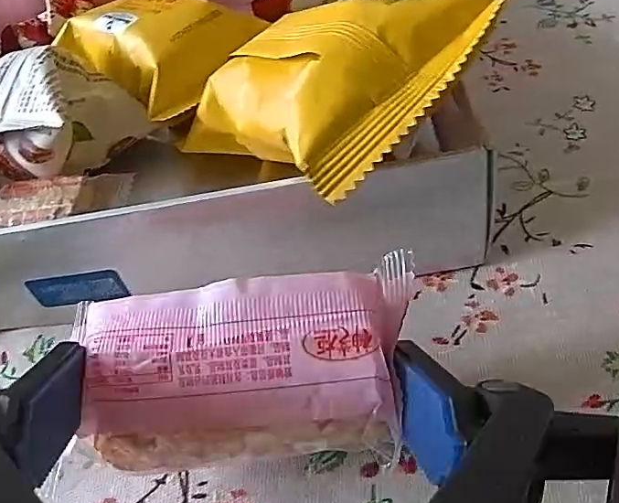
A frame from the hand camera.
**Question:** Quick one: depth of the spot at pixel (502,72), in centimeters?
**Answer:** 26.4 cm

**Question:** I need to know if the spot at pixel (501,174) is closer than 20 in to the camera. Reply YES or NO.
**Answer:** YES

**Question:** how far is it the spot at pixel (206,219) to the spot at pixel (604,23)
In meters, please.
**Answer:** 0.209 m

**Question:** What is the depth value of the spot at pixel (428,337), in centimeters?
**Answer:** 19.1 cm

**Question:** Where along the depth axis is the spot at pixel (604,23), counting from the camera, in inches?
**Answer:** 10.8 in

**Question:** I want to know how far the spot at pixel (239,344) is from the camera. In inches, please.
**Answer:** 5.0 in

